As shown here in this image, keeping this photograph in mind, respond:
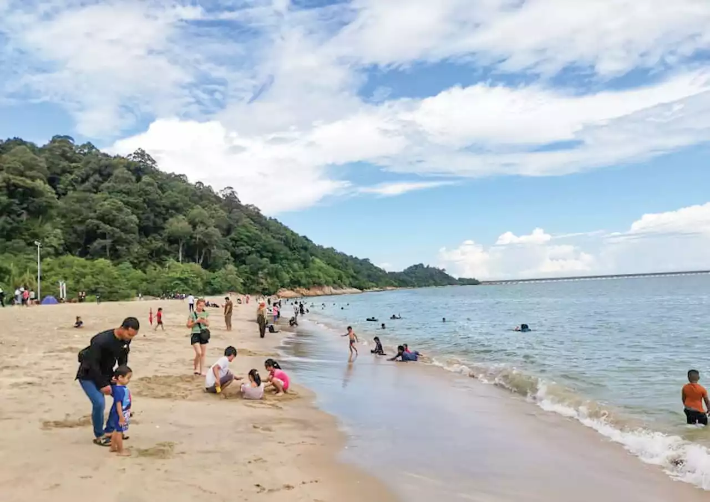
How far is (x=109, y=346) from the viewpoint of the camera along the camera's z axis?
6.21m

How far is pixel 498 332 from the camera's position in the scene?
32.8 metres

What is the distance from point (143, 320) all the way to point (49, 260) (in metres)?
40.9

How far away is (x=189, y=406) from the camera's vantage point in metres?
8.99

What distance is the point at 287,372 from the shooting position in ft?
48.4

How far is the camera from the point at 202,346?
12.0m

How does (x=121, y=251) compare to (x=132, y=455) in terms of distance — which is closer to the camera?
(x=132, y=455)

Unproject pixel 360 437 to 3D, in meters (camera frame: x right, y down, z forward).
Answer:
(0.08, 2.84, 8.16)

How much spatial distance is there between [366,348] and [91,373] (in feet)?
57.2

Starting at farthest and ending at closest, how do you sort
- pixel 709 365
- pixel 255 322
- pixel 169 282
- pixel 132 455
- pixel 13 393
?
pixel 169 282 → pixel 255 322 → pixel 709 365 → pixel 13 393 → pixel 132 455

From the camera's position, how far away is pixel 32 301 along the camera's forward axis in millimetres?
42812

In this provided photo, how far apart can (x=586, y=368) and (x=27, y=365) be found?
15.9 meters

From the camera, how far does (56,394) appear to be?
888 cm

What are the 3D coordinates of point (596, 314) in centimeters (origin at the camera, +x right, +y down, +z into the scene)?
(2073, 551, 4619)

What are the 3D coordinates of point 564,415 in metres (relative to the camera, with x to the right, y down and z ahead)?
(4.18, 3.29, 10.70)

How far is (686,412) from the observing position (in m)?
9.88

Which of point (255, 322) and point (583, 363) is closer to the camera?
point (583, 363)

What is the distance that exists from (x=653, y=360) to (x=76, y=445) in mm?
19396

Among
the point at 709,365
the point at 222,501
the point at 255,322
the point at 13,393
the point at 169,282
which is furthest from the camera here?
the point at 169,282

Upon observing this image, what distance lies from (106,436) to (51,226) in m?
78.1

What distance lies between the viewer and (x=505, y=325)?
127 ft

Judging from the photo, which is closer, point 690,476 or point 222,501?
point 222,501

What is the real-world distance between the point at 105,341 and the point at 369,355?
14.8m
